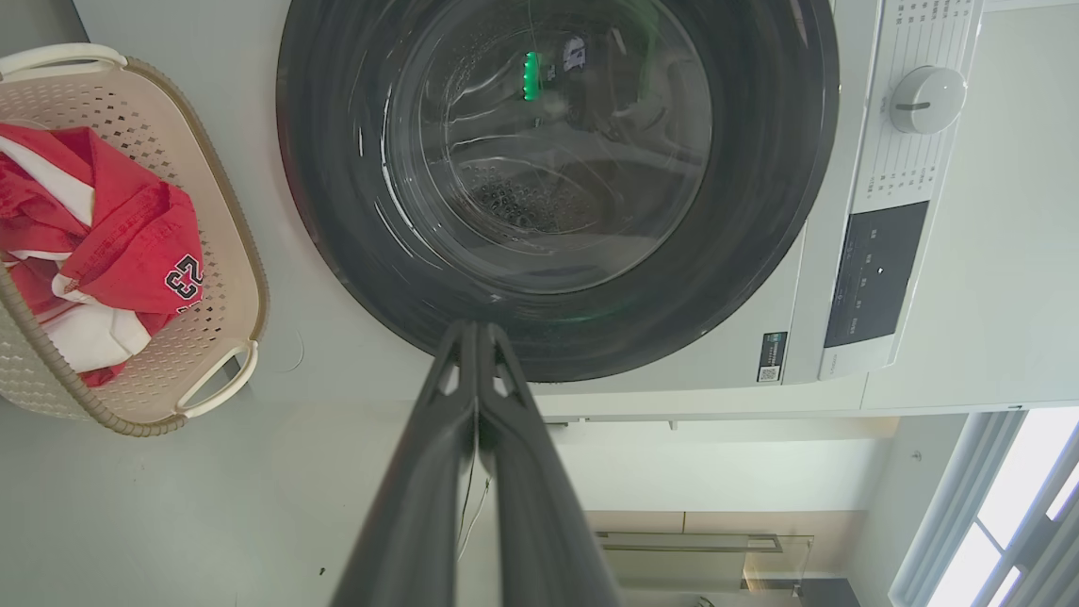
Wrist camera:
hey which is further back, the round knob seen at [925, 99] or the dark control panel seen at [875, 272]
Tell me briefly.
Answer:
The dark control panel, I'd say.
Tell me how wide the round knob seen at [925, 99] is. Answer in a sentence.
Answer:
My estimate is 5.7cm.
